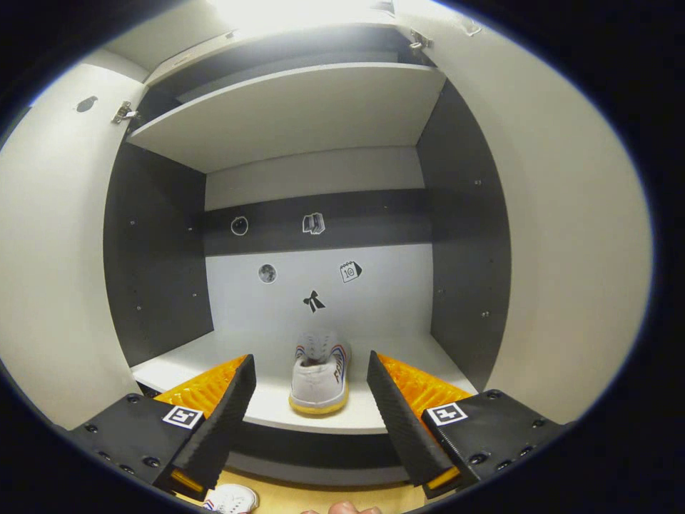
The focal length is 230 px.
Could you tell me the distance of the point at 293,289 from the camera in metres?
0.439

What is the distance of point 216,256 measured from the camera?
17.48 inches

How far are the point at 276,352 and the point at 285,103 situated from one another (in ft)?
1.492

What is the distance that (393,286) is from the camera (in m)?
0.430

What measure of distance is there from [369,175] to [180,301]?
0.475m

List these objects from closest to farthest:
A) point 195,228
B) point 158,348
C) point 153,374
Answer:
point 153,374
point 158,348
point 195,228

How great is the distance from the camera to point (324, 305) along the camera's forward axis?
17.17 inches

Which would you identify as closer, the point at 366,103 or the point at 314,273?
the point at 366,103

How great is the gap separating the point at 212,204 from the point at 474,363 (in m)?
0.590

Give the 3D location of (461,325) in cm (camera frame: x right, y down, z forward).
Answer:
(17.2, 10.7, 27.8)

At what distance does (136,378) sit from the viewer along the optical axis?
0.572 feet

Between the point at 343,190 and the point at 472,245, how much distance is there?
27.8 cm

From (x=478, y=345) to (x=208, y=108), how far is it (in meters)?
0.502

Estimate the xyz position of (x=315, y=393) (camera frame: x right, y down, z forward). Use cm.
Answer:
(-2.1, 14.6, 17.8)

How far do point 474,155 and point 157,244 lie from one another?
0.504m

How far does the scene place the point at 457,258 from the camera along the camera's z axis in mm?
307

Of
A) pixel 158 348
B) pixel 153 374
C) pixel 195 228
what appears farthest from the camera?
pixel 195 228

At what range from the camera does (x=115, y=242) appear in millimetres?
208

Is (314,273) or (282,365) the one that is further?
(314,273)

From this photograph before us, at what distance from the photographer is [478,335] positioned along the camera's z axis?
223 millimetres

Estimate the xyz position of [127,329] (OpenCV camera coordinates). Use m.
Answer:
(-0.316, 0.124, 0.207)

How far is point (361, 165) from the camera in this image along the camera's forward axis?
43.7cm

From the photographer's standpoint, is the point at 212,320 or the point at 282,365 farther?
the point at 212,320
